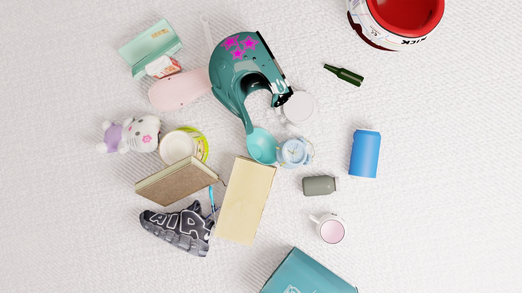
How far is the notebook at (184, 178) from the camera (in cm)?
113.2
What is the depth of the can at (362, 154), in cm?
109.0
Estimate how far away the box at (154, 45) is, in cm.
116.0
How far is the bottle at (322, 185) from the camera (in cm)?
111.6
